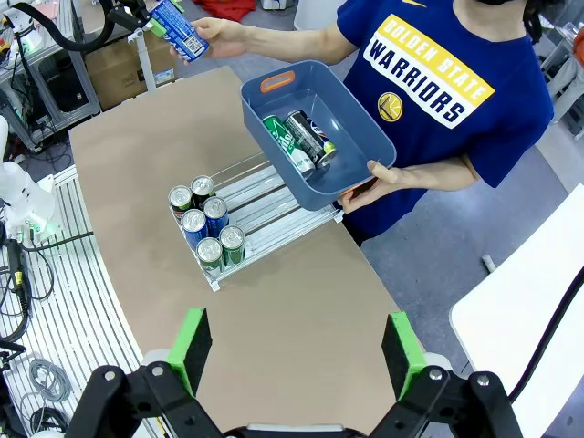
Question: I'm curious how wide the green can located at (232, 237) is. Spell it out.
Answer: Four centimetres

Question: In the actual world, the black can located at (315, 143) is how far from the green can located at (232, 237)? Spell it out.
Answer: Twenty-five centimetres

